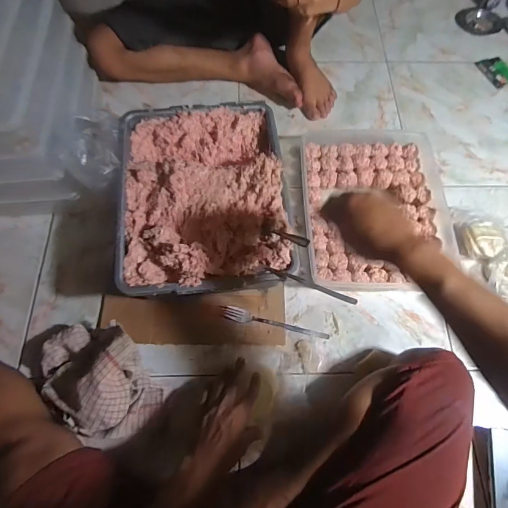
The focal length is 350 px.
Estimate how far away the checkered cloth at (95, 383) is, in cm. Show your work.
Edges: (54, 333), (137, 431)
True span ≈ 21.2 cm
Span in the image = √((137 − 54)² + (431 − 333)²) = 128 px
Distance from the camera = focal length × true span / span in the image = 350 × 21.2 / 128 = 58.0 cm
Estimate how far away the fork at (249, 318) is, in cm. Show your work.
Edges: (220, 307), (329, 339)
True span ≈ 21.1 cm
Span in the image = √((329 − 220)² + (339 − 307)²) = 114 px
Distance from the camera = focal length × true span / span in the image = 350 × 21.1 / 114 = 64.8 cm
